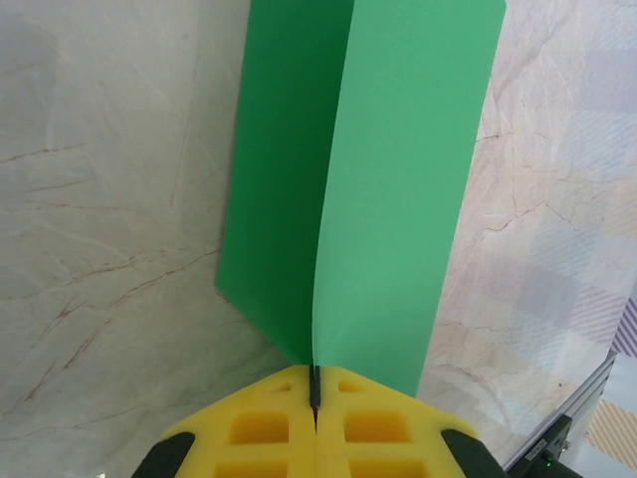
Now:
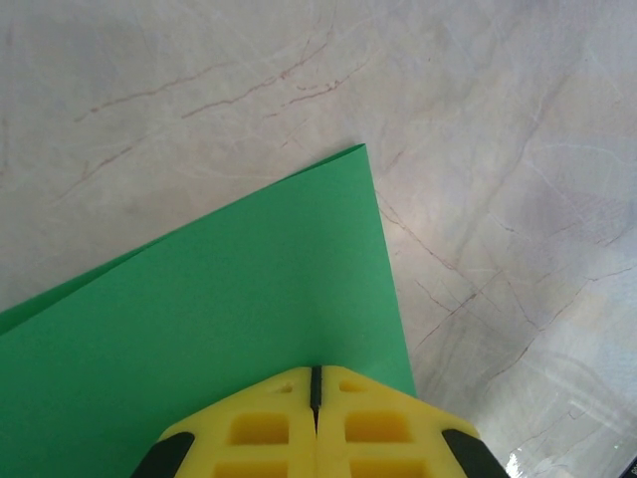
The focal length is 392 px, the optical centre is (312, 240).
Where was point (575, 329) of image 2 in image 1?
[530, 241]
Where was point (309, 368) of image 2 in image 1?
on the gripper
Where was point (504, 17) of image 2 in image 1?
out of view
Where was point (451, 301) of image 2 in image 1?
[488, 126]
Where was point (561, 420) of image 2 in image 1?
[505, 333]
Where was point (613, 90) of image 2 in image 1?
[581, 53]
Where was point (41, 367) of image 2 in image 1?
out of view
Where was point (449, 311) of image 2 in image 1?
[485, 134]
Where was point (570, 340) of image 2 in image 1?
[526, 248]
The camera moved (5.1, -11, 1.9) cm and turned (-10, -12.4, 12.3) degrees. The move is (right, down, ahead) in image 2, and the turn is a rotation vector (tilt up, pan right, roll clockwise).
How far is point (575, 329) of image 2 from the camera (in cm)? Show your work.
Match in image 1: (530, 241)
Lens distortion: small
Corrected for the turn = (530, 241) rotated by (10, 12.4, -12.3) degrees = (653, 100)
Parallax in y = 100 - 329 = -229 px
Pixels from centre = 100 - 240 = -140 px
Depth = (focal length × move down - pixels from centre × move ahead) / parallax = (392 × (-11) - (-140) × 1.9) / (-229) = (-4312 - (-266)) / (-229) = -4046 / (-229) = 17.7 cm
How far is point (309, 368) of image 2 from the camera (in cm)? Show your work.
Match in image 1: it moves with the camera, so can't triangulate
Estimated depth ≈ 8.6 cm
